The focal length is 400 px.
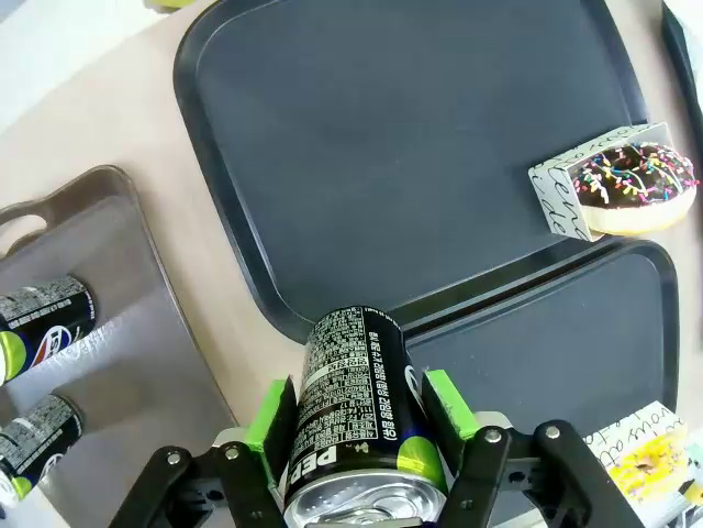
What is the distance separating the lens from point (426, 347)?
0.944 ft

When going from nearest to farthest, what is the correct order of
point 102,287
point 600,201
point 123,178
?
1. point 600,201
2. point 123,178
3. point 102,287

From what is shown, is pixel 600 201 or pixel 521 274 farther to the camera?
pixel 521 274

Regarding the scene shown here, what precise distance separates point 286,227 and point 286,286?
4.1cm

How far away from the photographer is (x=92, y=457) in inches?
11.89

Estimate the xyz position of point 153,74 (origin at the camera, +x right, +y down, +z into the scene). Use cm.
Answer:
(-14.5, -14.3, 24.3)

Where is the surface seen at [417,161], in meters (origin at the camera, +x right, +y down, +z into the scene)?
(0.045, -0.073, 0.259)

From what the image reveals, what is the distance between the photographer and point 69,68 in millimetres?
237

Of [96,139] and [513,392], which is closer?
[96,139]

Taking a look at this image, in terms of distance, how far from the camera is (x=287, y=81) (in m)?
0.244

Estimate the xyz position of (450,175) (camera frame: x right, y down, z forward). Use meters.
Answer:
(0.068, -0.064, 0.262)

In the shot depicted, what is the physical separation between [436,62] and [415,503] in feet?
0.841

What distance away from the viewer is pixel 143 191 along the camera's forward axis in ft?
0.851

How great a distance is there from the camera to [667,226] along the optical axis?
0.179m

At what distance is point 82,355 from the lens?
11.02 inches

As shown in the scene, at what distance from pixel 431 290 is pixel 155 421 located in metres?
0.251

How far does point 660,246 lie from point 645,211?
0.144 metres

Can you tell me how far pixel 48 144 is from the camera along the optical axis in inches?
9.73

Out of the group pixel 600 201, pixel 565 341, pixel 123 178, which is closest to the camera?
pixel 600 201

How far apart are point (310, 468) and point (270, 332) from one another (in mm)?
184

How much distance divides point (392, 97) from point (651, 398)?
1.264ft

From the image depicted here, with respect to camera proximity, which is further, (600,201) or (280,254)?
(280,254)

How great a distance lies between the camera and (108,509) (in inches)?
12.54
